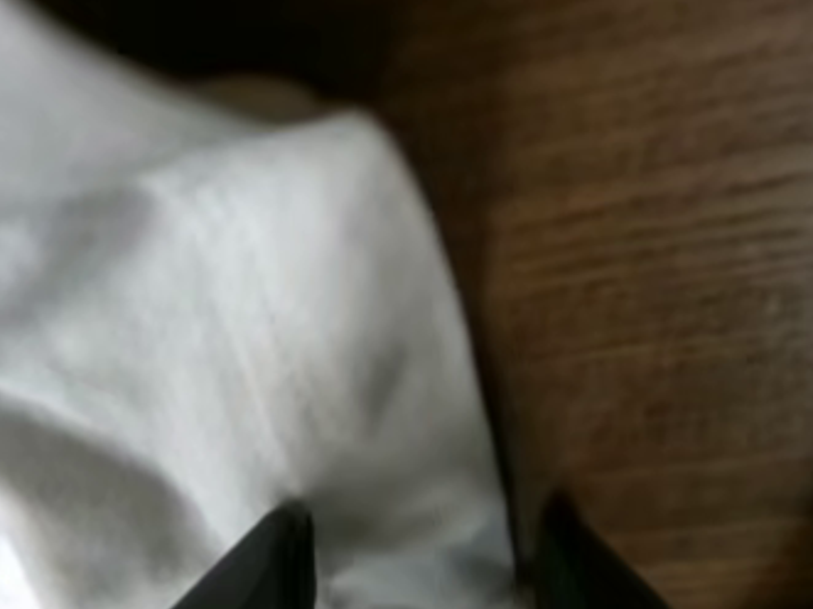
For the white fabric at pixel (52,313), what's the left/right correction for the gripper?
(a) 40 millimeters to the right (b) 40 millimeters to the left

b

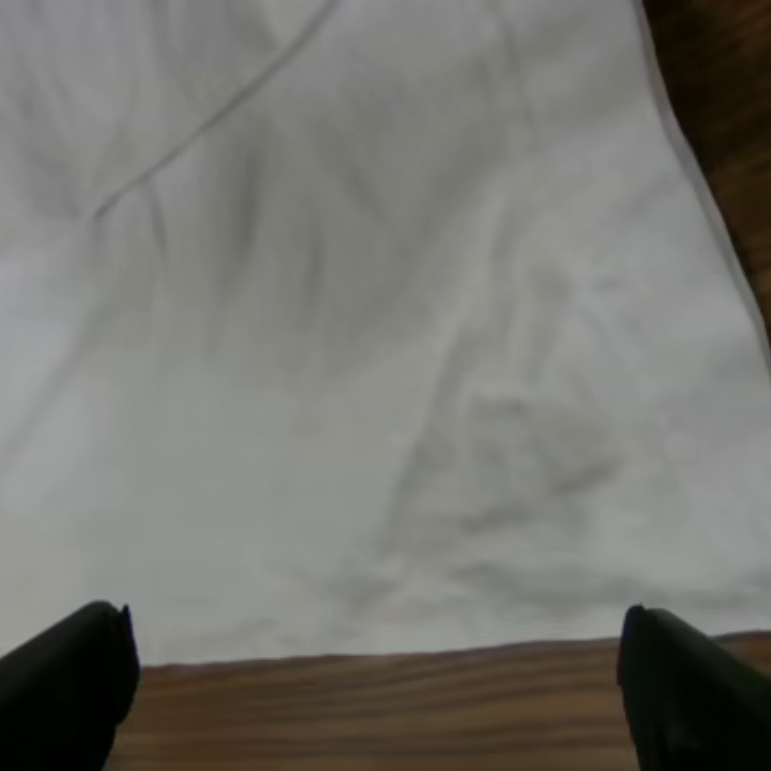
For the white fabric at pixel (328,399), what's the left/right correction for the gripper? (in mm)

13 millimeters to the left

